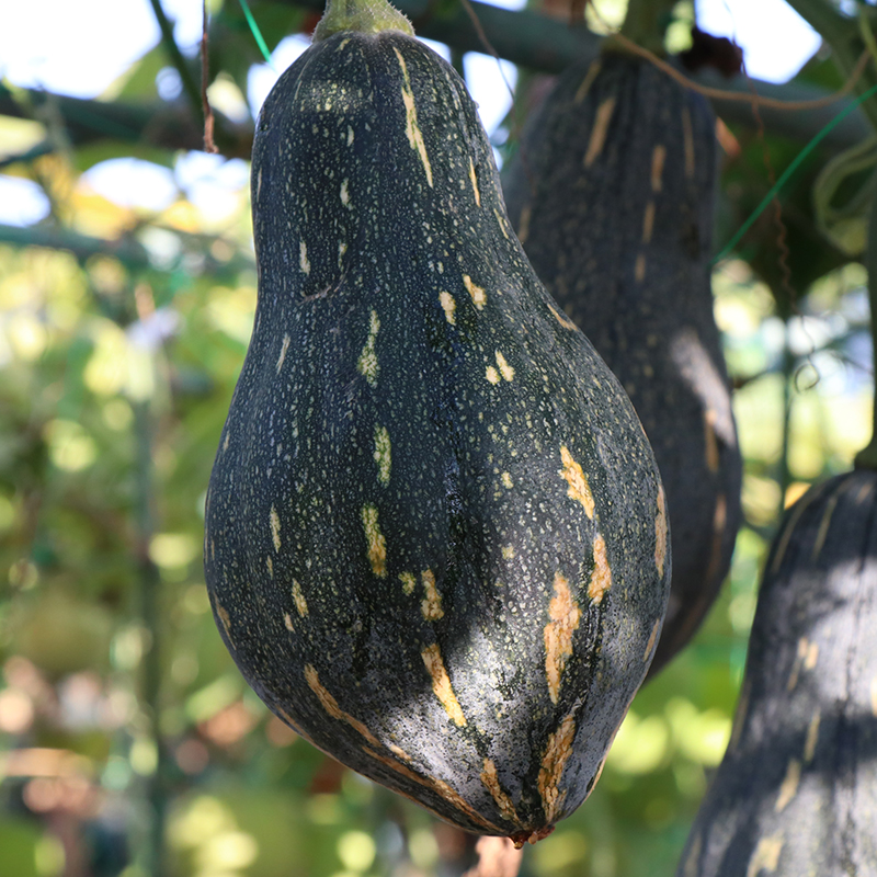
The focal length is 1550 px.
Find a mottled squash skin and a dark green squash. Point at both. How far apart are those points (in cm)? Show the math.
Mottled squash skin: at (424, 465), depth ≈ 44.6 cm
Dark green squash: at (644, 285), depth ≈ 62.5 cm
Offset across the image ≈ 11.1 cm
Depth offset = 62.5 - 44.6 = 17.9 cm
Total distance = √(offset across the image² + depth offset²) = √(11.1² + 17.9²) = 21.1 cm
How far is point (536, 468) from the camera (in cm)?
44.7
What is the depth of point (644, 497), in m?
0.466
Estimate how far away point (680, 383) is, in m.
0.612
